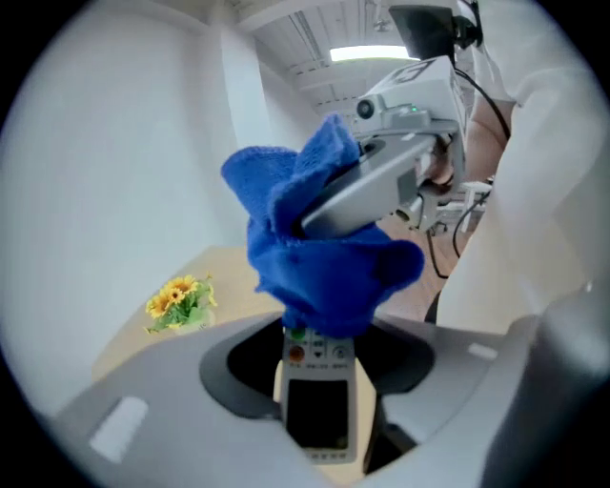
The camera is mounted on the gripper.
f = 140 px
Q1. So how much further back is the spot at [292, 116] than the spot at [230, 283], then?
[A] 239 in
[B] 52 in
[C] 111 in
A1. B

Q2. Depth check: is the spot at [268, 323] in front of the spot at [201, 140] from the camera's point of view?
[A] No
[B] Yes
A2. B

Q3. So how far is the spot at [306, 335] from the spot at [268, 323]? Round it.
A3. 1 in

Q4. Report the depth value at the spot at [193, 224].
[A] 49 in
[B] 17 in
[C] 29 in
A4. C

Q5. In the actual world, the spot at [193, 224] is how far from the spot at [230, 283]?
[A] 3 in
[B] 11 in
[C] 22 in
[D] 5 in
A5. C

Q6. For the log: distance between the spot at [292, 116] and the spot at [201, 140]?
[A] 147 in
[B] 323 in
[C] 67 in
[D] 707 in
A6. C

